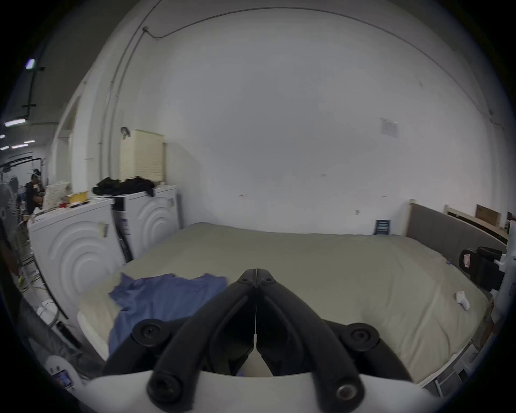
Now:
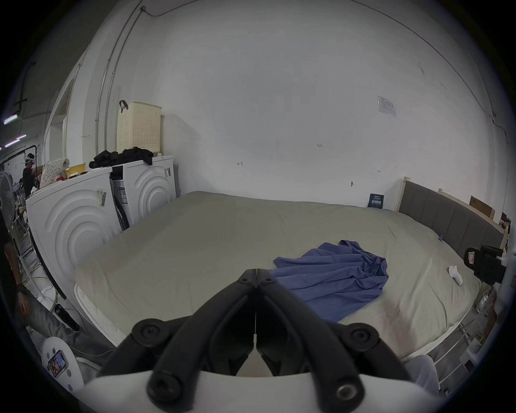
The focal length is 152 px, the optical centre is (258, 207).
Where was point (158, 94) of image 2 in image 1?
[161, 120]
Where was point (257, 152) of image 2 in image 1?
[261, 183]
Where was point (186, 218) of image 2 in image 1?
[189, 255]
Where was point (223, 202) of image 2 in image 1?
[227, 236]
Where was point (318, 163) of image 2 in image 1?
[323, 193]
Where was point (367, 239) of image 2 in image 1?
[373, 272]
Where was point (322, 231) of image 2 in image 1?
[328, 268]
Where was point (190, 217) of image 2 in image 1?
[194, 253]
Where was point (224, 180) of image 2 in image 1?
[227, 211]
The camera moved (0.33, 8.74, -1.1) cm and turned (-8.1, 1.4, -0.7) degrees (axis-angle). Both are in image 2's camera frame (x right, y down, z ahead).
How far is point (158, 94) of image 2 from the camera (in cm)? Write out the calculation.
Match in image 1: (161, 120)
Lens distortion: too large to triangulate
Estimated depth ≈ 106.4 cm
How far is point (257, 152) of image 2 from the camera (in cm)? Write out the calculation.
Match in image 1: (261, 183)
Lens distortion: small
Without the rotation = (261, 183) rotated by (8.1, -1.4, 0.7) degrees = (258, 160)
Disparity in y = 160 - 152 = 8 px, too small to triangulate
Estimated depth ≈ 118.1 cm
